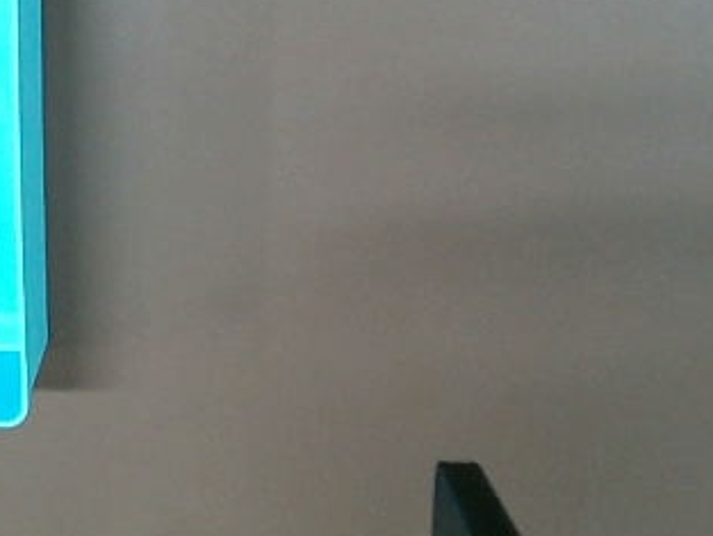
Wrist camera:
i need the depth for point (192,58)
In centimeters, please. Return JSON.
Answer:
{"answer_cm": 59.8}
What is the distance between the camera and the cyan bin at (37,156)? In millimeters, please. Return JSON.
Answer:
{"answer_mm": 584}
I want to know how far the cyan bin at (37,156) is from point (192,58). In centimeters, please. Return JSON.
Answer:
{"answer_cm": 12.8}
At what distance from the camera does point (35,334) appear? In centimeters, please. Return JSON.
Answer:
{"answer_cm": 59.6}
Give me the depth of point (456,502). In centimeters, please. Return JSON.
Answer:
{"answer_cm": 14.4}
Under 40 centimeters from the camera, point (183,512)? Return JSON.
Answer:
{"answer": false}
